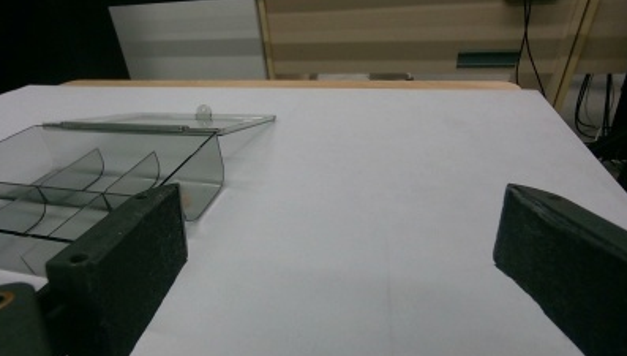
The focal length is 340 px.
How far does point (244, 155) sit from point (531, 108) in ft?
0.972

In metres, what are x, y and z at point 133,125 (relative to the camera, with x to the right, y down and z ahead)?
(-0.147, -0.042, 0.276)

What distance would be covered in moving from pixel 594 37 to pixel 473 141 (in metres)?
1.172

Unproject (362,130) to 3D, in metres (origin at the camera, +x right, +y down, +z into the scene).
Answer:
(0.048, -0.046, 0.337)

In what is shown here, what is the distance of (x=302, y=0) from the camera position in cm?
128.1

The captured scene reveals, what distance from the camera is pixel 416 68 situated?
1.330 meters

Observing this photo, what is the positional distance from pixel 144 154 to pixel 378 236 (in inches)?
7.96

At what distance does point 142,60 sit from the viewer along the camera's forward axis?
5.121 ft

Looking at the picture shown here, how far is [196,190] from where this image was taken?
233 mm

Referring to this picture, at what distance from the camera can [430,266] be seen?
0.190 m

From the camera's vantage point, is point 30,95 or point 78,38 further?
point 78,38

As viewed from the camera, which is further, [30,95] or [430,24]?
[430,24]

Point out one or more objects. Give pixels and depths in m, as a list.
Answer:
- small rounded catch (202, 111): 0.385 m

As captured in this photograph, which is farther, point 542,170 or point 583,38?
point 583,38

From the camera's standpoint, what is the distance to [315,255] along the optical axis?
203mm

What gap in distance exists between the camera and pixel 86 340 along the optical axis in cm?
6.0

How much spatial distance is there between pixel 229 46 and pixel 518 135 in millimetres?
1351

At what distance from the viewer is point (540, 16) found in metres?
1.107
